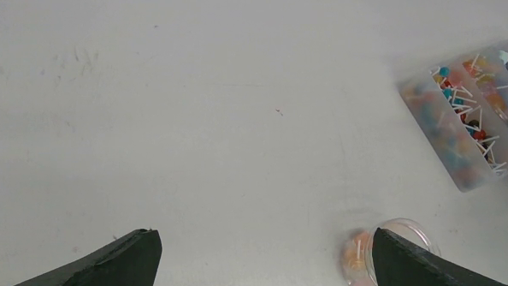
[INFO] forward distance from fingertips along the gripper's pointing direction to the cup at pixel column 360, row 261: 124 mm
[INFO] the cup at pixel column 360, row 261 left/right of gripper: right
